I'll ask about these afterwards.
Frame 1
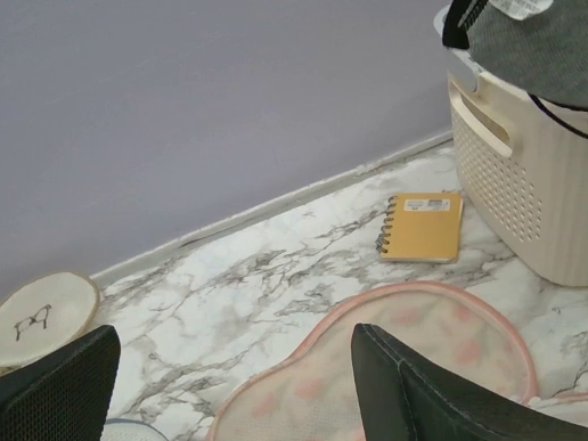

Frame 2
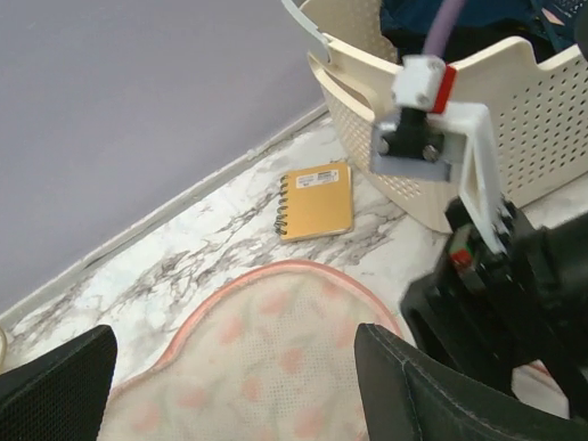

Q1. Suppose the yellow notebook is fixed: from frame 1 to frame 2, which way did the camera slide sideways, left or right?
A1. right

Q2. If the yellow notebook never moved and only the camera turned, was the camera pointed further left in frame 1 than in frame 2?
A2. yes

